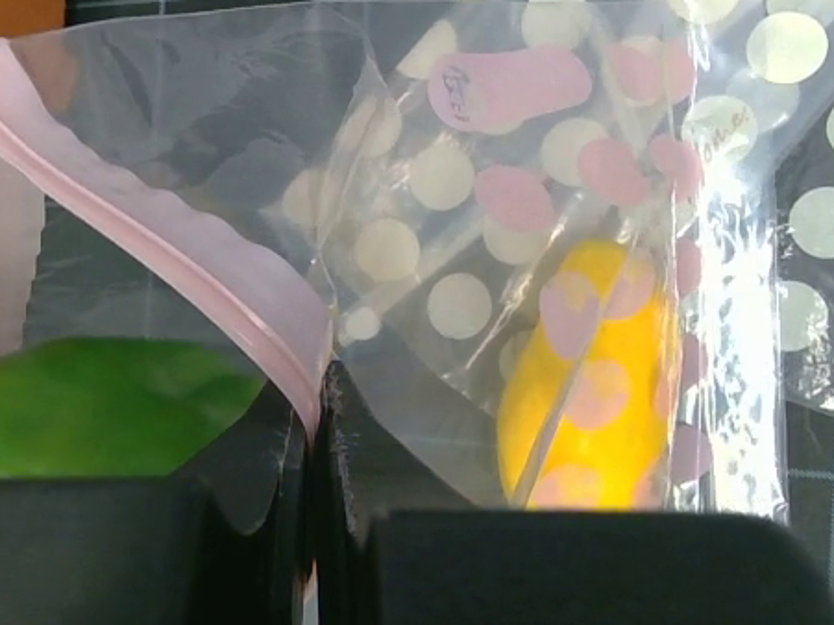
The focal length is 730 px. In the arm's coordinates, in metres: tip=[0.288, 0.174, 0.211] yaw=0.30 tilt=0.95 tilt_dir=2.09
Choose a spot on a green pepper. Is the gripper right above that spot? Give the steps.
Green pepper: pixel (65, 409)
Spot straight below the gripper: (433, 349)
Offset right in the image ≈ -0.036 m
Offset up in the image ≈ -0.006 m
Image right, in the arm's axes = (cos(yaw), sin(yaw)) = (cos(0.30), sin(0.30)) = (0.955, 0.296)
Image up, in the arm's axes = (-sin(yaw), cos(yaw)) = (-0.296, 0.955)
Move = offset right · image right + offset up · image up = -0.036 · (0.955, 0.296) + (-0.006) · (-0.296, 0.955) = (-0.033, -0.016) m
Target = tip + move = (0.288, 0.174) + (-0.033, -0.016) = (0.255, 0.158) m
Distance to move = √((-0.033)² + (-0.016)²) = 0.037 m
Lined up (within 0.02 m)? 0.037 ≥ 0.02, so no
